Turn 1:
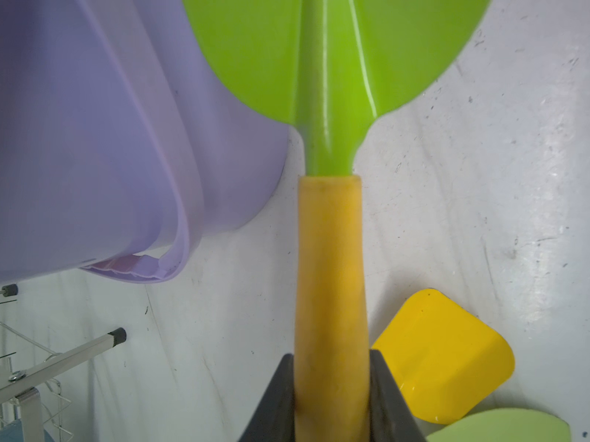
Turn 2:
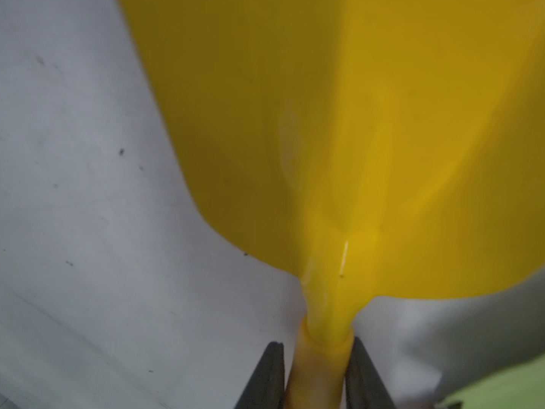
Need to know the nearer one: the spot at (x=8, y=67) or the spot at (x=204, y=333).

The spot at (x=8, y=67).

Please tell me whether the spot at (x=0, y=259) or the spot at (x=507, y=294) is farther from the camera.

The spot at (x=0, y=259).

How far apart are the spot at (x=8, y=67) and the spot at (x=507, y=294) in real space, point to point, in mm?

Around 133 millimeters.

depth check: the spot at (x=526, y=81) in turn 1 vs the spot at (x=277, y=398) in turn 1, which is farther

The spot at (x=526, y=81) in turn 1.

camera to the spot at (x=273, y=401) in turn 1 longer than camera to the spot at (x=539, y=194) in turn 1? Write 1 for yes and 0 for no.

0

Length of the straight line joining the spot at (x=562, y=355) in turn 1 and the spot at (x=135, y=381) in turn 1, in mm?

Around 380 millimeters.

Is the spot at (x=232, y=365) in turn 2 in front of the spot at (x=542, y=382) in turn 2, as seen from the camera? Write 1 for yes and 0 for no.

0

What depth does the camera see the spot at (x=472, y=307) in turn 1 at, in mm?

Around 155 millimeters.

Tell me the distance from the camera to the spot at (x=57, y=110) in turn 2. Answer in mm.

Around 70 millimeters.

